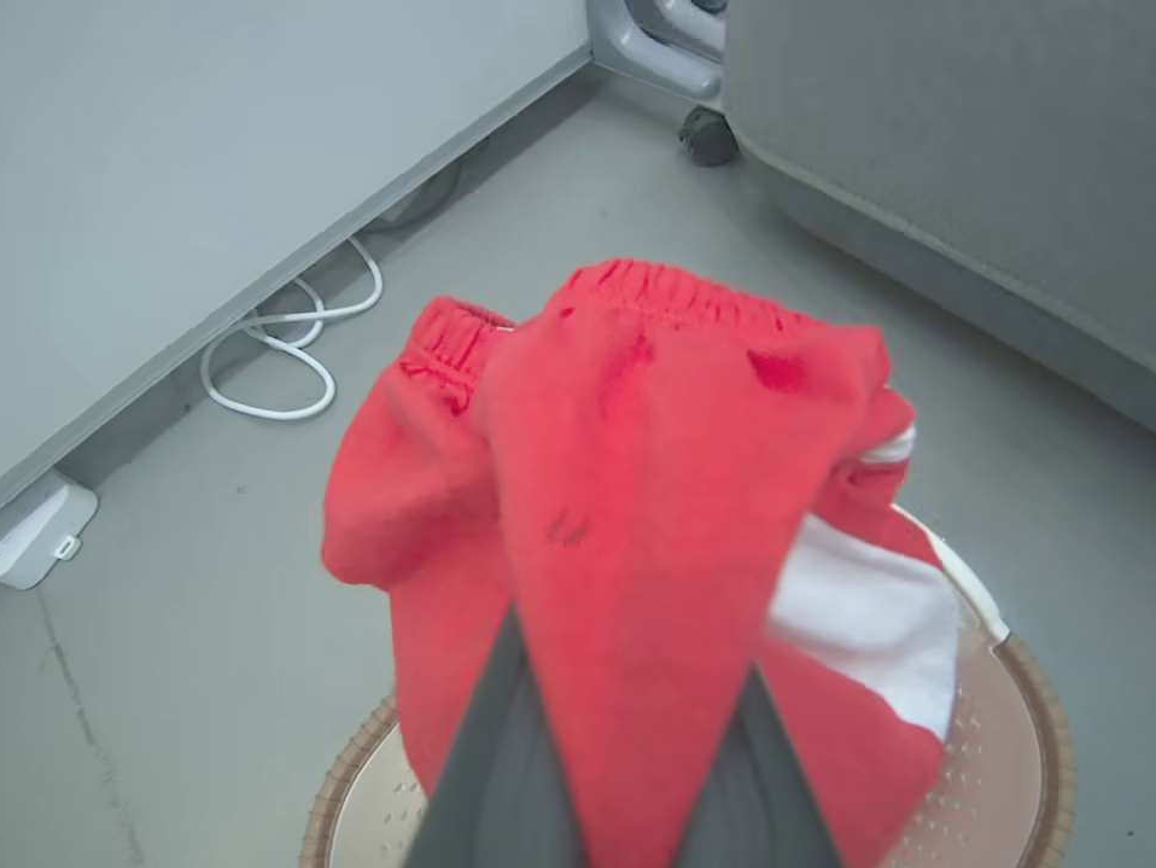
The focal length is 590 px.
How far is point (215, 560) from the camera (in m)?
0.47
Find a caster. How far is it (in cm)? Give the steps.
Location: (707, 137)
Edges: (693, 109), (718, 165)
Apparent size = sqrt((718 - 693)^2 + (165 - 109)^2) = 61 px
True size: about 6.0 cm
Distance = focal length * true size / apparent size = 590 * 6.0 / 61 = 58.0 cm
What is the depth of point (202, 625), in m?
0.44
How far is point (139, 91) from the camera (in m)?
0.37
